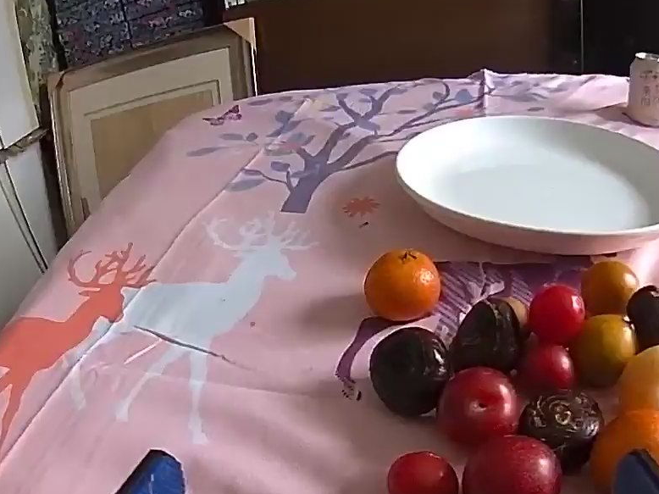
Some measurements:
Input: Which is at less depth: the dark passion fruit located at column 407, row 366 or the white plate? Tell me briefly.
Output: The dark passion fruit, I think.
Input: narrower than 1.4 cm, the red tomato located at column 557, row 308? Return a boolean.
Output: false
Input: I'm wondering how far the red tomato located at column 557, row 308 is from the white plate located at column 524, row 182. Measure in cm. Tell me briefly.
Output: Roughly 22.9 cm in a straight line.
